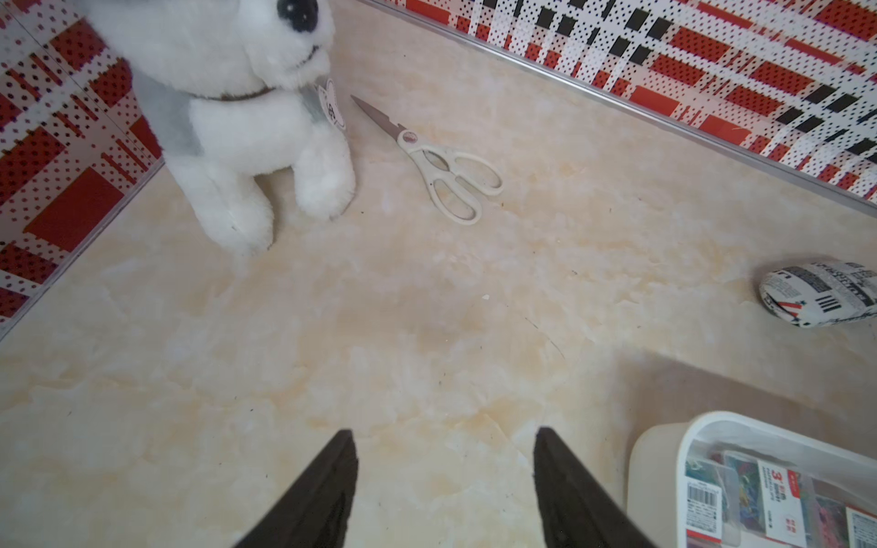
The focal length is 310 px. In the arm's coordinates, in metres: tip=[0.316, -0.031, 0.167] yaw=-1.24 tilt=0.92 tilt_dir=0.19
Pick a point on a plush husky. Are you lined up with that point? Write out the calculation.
Plush husky: pixel (229, 61)
Spot straight below the gripper: (407, 432)
Error right in the image ≈ -0.106 m
Error up in the image ≈ 0.158 m
Image right, in the arm's axes = (cos(yaw), sin(yaw)) = (cos(-1.24), sin(-1.24)) = (0.325, -0.946)
Image up, in the arm's axes = (-sin(yaw), cos(yaw)) = (0.946, 0.325)
Move = error right × image right + error up × image up = -0.106 × (0.325, -0.946) + 0.158 × (0.946, 0.325) = (0.115, 0.152) m
Target = tip + move = (0.316, -0.031) + (0.115, 0.152) = (0.431, 0.121) m
Length of the move = √(0.115² + 0.152²) = 0.191 m
Lined up (within 0.02 m)? 0.191 ≥ 0.02, so no
